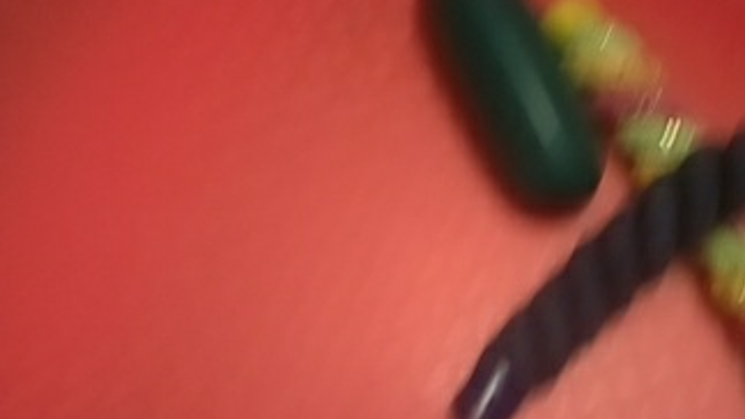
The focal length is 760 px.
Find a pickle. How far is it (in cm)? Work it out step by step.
Location: (511, 72)
Opposite edges: (457, 110), (557, 53)
Size in the image = √((557 - 457)² + (110 - 53)²) = 115 px
Actual size ≈ 2.9 cm
Distance from the camera = focal length × actual size / size in the image = 760 × 2.9 / 115 = 19.2 cm
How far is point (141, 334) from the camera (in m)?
0.182
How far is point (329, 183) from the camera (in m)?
0.190
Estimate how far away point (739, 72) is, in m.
0.194
